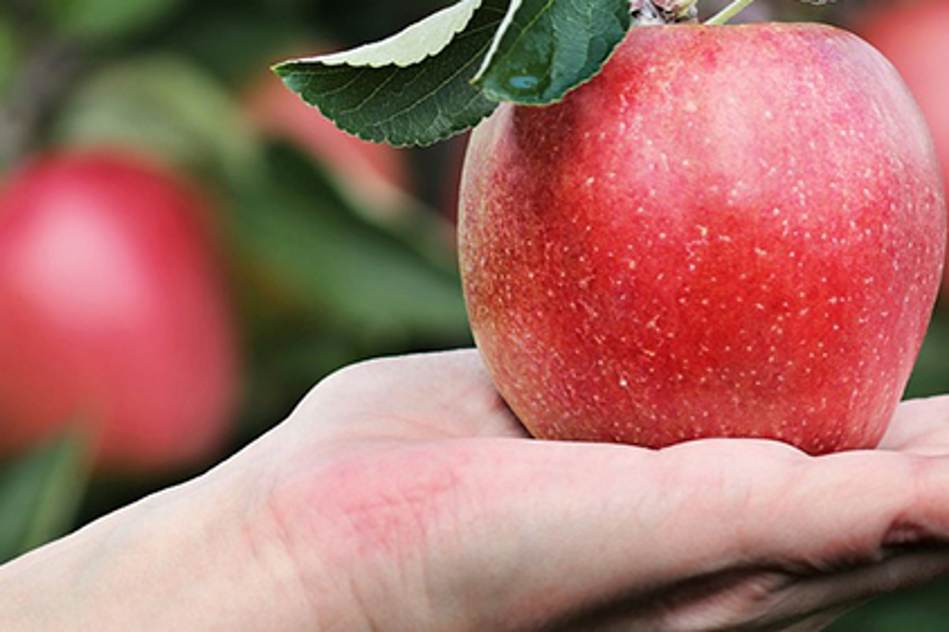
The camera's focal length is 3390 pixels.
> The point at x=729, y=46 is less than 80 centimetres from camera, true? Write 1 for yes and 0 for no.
1
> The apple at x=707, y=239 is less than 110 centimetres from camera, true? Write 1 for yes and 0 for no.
1
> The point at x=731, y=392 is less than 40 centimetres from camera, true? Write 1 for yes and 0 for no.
0
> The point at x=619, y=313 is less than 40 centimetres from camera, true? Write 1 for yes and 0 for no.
0
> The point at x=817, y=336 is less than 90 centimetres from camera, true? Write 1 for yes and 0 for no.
1
